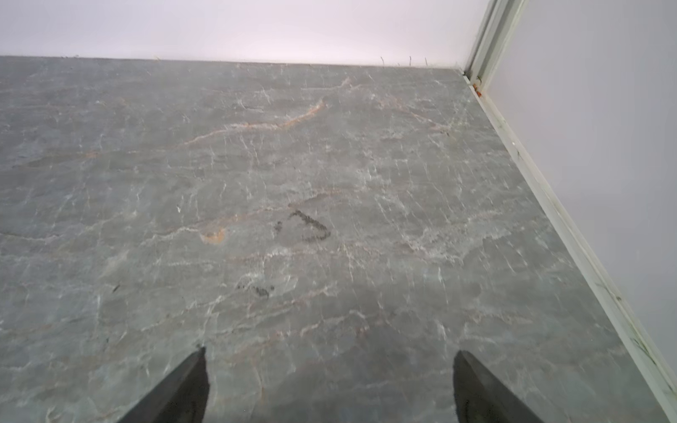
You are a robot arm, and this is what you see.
Measured from the camera, the farther of the surface at column 142, row 379 and the surface at column 358, row 111 is the surface at column 358, row 111.
In this image, the depth of the surface at column 608, row 279 is roughly 27 centimeters.
The depth at the surface at column 587, row 375 is 19 centimeters.
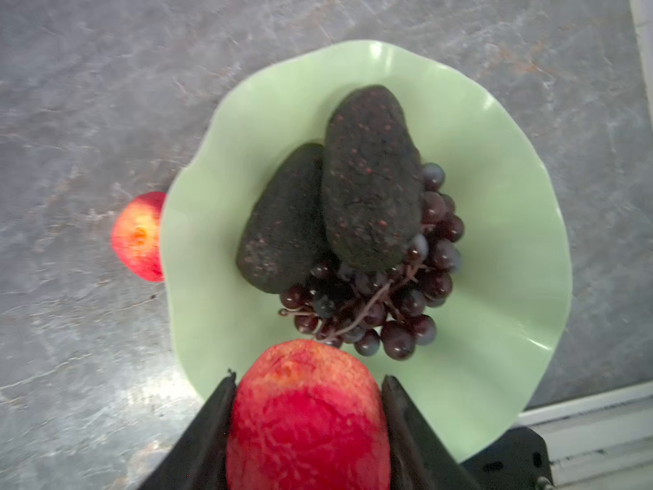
Measured from the camera, the farther of the surface at column 375, row 458 and the surface at column 281, row 82 is the surface at column 281, row 82.
In this image, the depth of the surface at column 315, row 310 is roughly 17 centimeters.
The depth at the surface at column 396, row 339 is 16 centimeters.
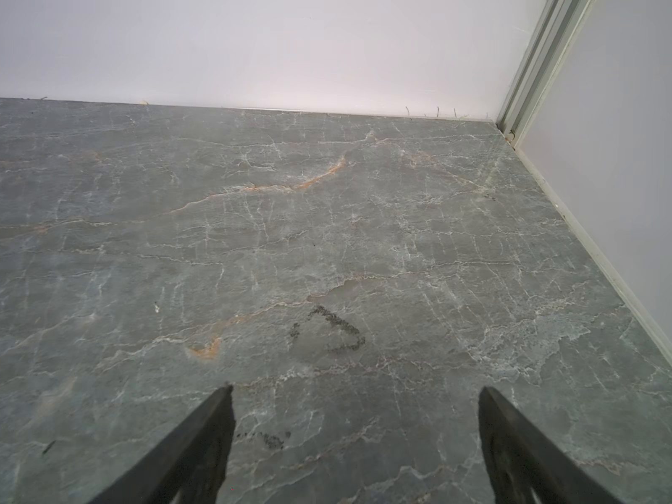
Measured from the camera, the farther of the surface at column 269, row 380 and the surface at column 525, row 124 is the surface at column 525, row 124.
In this image, the depth of the surface at column 332, row 260 is roughly 23 centimeters.
The depth at the surface at column 583, row 180 is 31 centimeters.
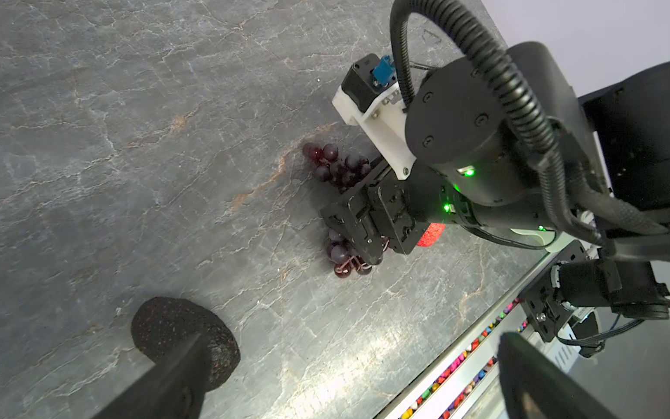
Measured from the camera, the farther of the surface at column 438, row 108 and the surface at column 91, row 270 is the surface at column 91, row 270.
In this image, the depth of the surface at column 20, row 204 is roughly 25 centimeters.
The depth at the surface at column 524, row 380 is 8 centimeters.
